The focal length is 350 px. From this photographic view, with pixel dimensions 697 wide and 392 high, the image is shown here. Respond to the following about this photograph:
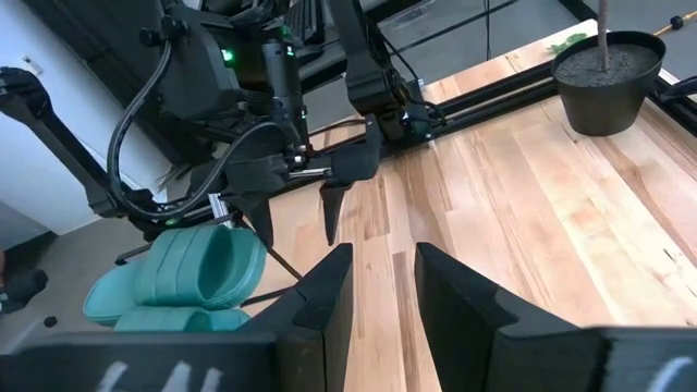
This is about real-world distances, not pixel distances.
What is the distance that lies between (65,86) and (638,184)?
3.330 m

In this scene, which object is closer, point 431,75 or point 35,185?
point 431,75

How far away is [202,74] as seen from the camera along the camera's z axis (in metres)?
0.261

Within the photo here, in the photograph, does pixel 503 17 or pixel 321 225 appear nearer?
pixel 321 225

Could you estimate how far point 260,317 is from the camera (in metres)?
0.062

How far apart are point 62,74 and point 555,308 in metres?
3.314

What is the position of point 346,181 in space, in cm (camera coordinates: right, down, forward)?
(-0.8, -1.6, 34.6)

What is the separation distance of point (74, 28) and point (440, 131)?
0.591 m

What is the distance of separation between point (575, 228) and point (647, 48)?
25.3cm

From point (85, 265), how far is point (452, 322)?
347.3 cm

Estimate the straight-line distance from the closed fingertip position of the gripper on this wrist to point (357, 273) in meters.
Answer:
0.425

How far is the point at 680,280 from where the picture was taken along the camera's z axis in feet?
1.137

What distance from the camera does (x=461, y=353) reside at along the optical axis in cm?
7.2

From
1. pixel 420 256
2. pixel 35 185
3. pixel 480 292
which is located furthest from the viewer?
pixel 35 185

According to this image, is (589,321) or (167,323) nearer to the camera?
(167,323)

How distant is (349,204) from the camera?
0.634 metres

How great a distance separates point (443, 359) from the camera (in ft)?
0.267

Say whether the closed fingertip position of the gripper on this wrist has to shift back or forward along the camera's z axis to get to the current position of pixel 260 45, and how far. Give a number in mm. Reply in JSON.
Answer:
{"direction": "forward", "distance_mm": 163}

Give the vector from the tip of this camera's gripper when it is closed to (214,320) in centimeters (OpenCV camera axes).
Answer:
(-14.6, 10.1, 22.9)

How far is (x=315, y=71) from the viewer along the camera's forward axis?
96.5 centimetres

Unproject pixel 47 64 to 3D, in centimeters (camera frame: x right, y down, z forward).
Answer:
(-215.7, -92.9, 244.2)

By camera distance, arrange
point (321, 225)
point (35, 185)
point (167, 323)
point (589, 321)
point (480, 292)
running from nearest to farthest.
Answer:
point (480, 292) < point (167, 323) < point (589, 321) < point (321, 225) < point (35, 185)

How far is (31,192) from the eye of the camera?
2.926m

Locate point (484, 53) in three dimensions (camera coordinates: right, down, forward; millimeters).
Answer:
(885, -981, 2397)

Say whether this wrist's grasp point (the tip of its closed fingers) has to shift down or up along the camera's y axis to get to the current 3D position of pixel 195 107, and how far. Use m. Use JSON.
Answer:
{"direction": "up", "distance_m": 0.089}

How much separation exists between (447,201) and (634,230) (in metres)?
0.230

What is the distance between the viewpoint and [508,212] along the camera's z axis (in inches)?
18.96
